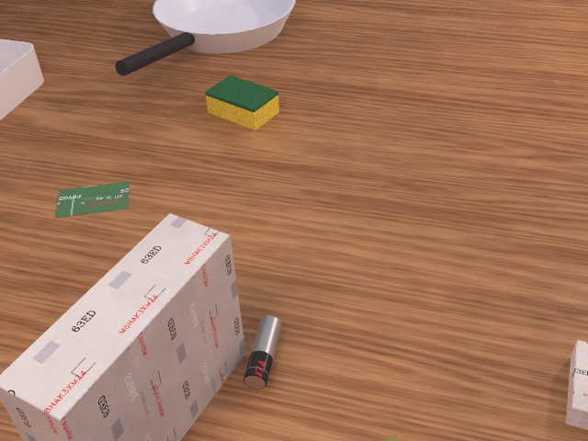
Report the depth value at the card at pixel (x=92, y=199). Use metres. Return JSON. Answer: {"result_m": 0.830}
Which of the pan at pixel (x=211, y=22) and the sponge at pixel (x=243, y=102) is at the front, depth-wise? Return JSON. Answer: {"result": "sponge"}
From the battery at pixel (x=263, y=353), how far is the pan at pixel (x=211, y=22)? Use metres. Return JSON. Answer: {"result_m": 0.746}
Depth to the battery at pixel (x=263, y=353), please. Use metres. Return JSON. Answer: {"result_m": 0.618}
Is it pixel (x=378, y=163) or pixel (x=34, y=432) that's farther from the camera? Return JSON. Answer: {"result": "pixel (x=378, y=163)"}
